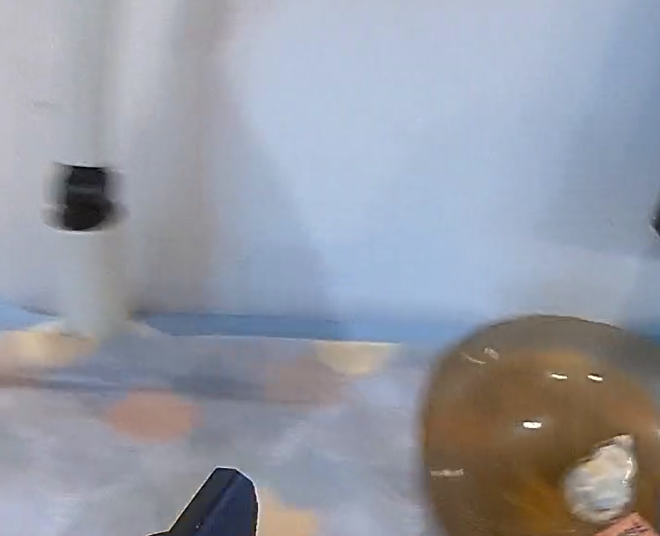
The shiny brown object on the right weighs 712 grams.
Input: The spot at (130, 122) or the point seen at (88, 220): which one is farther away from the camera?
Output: The spot at (130, 122)
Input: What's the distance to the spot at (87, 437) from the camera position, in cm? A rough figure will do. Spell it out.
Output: Twenty-nine centimetres
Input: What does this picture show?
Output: A shiny, rounded brown object sits on a pale surface with coloured spots, in front of a pale wall and a blurry white post with a black band, with a dark gripper tip at the bottom edge.
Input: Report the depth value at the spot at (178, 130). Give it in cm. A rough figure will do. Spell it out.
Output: Thirty-five centimetres
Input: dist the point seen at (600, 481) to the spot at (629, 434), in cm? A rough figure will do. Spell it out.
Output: Seven centimetres
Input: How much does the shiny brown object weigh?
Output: The shiny brown object weighs 712 grams.
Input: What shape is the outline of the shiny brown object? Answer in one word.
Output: Round
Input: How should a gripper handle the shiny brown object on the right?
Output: Grip it gently but firmly around its sides, since its smooth, shiny surface may be slippery.
